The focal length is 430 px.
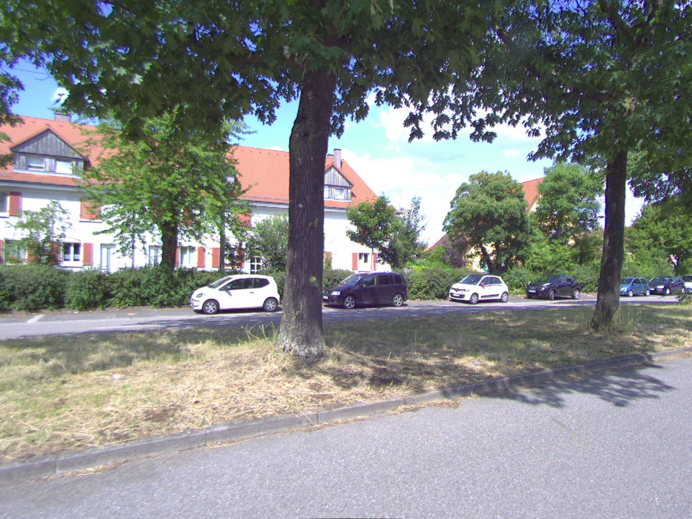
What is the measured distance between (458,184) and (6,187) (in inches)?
1206

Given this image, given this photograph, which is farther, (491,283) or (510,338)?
(491,283)

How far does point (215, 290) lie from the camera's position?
55.2 feet

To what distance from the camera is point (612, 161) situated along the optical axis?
8.33 metres

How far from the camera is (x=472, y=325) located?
10149 millimetres

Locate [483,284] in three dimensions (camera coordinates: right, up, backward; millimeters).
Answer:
(7787, -1339, -23943)

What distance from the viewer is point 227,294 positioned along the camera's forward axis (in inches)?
669

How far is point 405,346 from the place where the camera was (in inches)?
287

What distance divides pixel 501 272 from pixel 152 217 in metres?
23.7

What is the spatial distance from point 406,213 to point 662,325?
16092mm

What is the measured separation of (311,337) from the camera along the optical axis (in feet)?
17.3

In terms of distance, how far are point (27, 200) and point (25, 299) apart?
13387 millimetres

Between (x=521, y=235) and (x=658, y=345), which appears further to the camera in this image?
(x=521, y=235)

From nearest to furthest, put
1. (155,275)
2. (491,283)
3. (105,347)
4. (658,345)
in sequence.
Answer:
(105,347) → (658,345) → (155,275) → (491,283)

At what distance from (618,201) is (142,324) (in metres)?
13.0

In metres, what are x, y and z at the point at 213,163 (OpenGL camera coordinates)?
(-5.55, 3.87, -18.00)

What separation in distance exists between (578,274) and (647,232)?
44.5 feet

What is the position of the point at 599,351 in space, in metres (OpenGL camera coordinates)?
(4.21, -1.47, -6.96)

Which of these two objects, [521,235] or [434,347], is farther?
[521,235]

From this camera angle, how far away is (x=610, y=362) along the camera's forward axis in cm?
635

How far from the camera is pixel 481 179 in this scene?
3100 centimetres

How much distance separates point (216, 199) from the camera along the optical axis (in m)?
18.8

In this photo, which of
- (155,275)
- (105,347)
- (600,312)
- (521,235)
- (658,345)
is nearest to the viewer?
(105,347)
